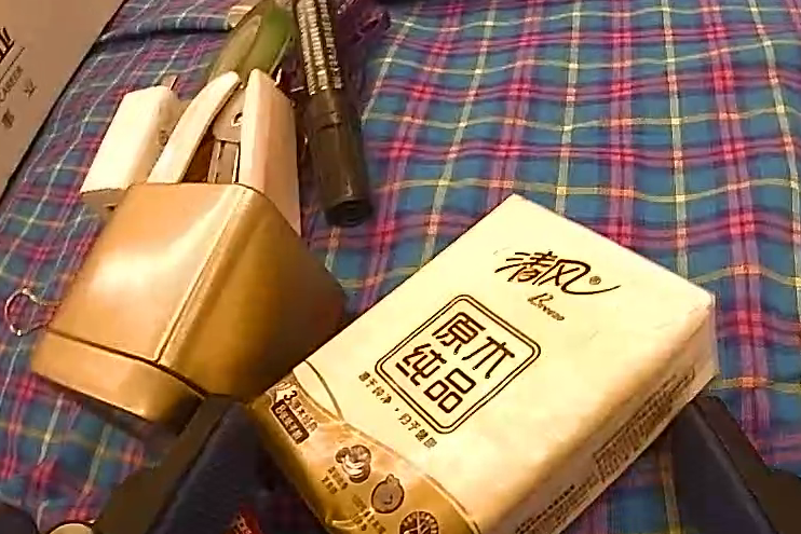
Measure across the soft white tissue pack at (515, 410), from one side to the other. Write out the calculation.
True span ≈ 5.4 cm
Edge pixels: (407, 279), (591, 503)
Span in the image = √((591 − 407)² + (503 − 279)²) = 290 px
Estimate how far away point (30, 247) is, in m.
0.21
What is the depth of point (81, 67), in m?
0.30
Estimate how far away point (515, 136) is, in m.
0.18
